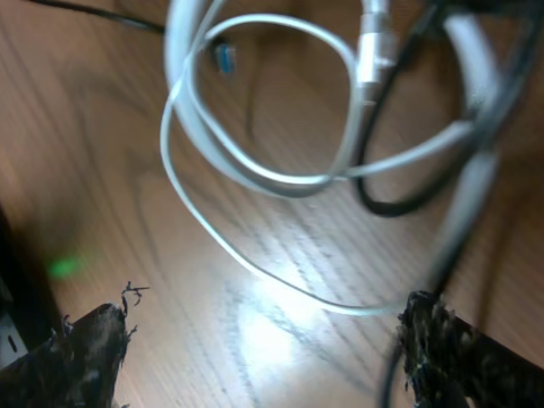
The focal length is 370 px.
[request] depth from camera for the surface at column 388, row 59
Measure in cm.
[reply] 17.3 centimetres.
[request] How far is the surface at column 491, row 317 located from the surface at column 436, row 161? Measure in cm.
[reply] 7.1 centimetres.
[request] is the camera less than 9.3 centimetres away from the surface at column 188, row 134
Answer yes or no.
[reply] No.
[request] From the viewpoint of this shot, is the surface at column 492, row 70 under 19 centimetres away? Answer yes or no.
[reply] Yes.
[request] Measure the surface at column 156, row 90 to the surface at column 492, row 70, straight line. Measure in cm.
[reply] 18.7 centimetres.
[request] If I'm looking through this camera, how far away is the surface at column 436, row 161? Measure in cm.
[reply] 16.7 centimetres.
